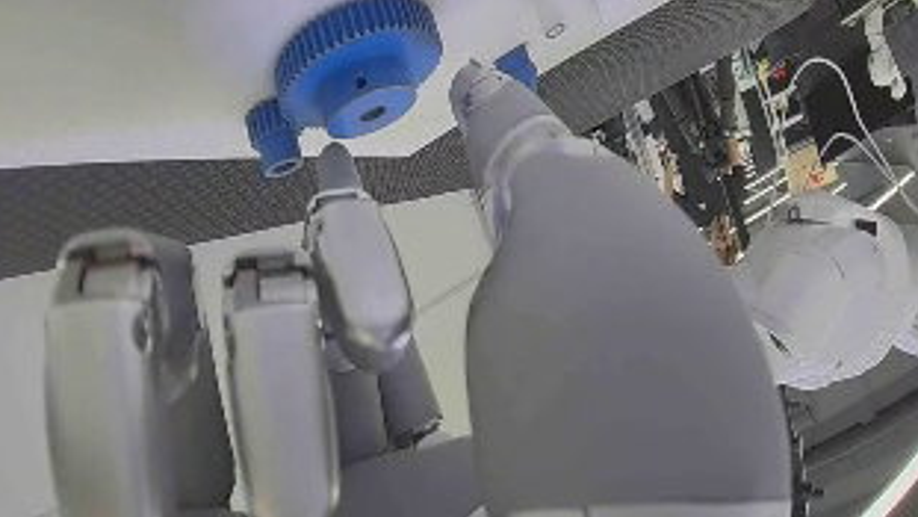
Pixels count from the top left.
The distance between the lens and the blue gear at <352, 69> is 5 in.
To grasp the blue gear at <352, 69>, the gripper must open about 2 in.
